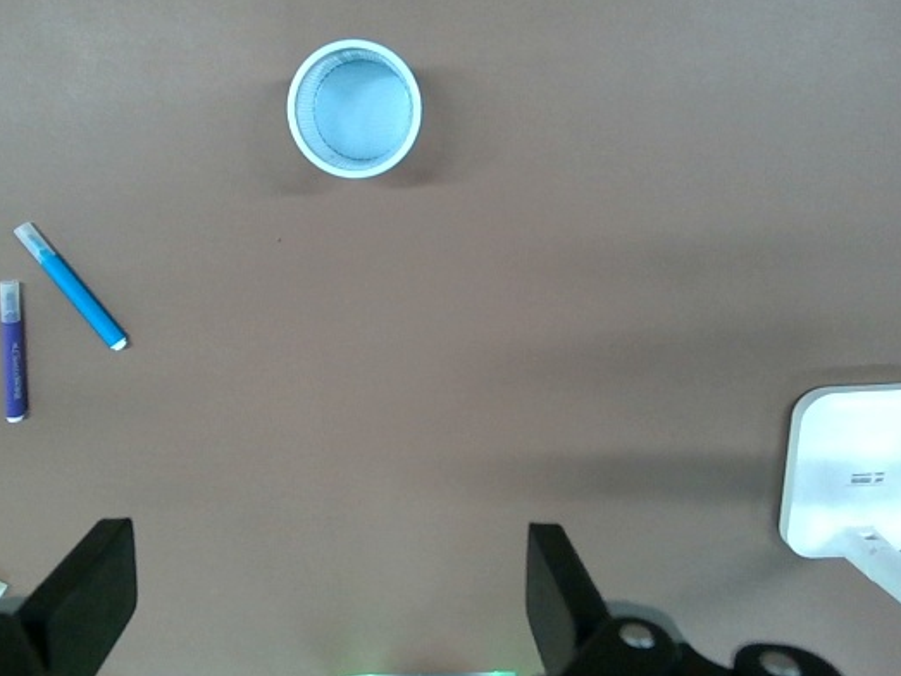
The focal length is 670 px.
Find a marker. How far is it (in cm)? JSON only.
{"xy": [59, 271], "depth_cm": 57.4}
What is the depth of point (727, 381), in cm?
59.2
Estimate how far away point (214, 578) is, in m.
0.657
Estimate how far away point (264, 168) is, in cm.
55.4
